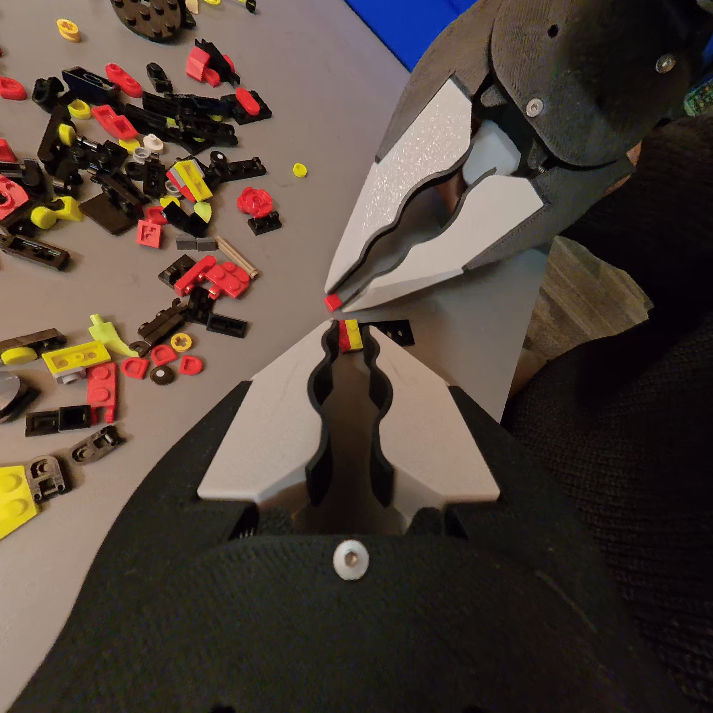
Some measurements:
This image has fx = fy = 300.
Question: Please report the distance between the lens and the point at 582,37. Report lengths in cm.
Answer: Its depth is about 11 centimetres.

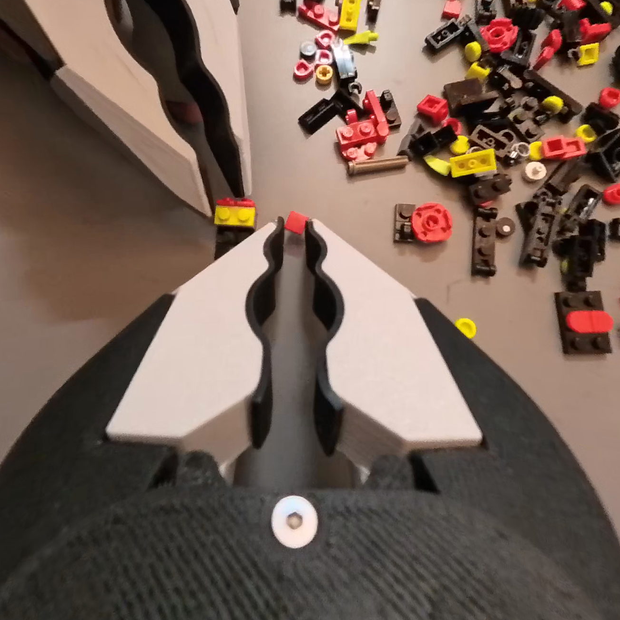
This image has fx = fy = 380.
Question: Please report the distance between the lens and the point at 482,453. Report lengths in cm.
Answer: Its depth is about 7 centimetres.

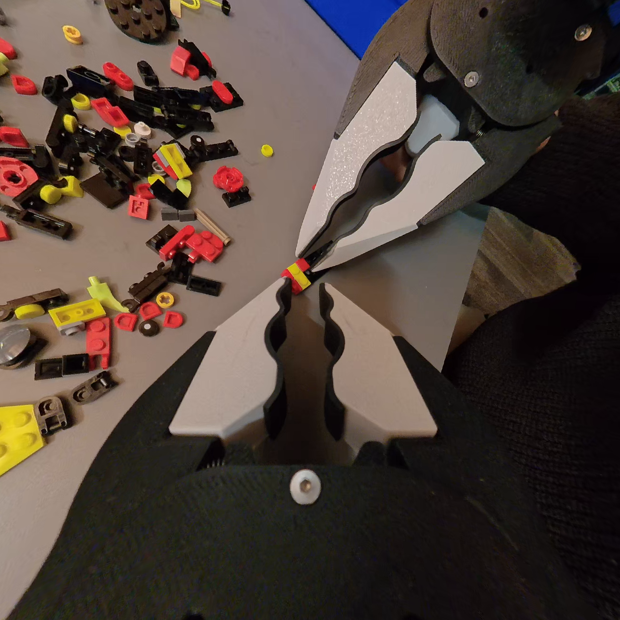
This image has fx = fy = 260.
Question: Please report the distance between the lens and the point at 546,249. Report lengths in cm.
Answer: Its depth is about 196 centimetres.

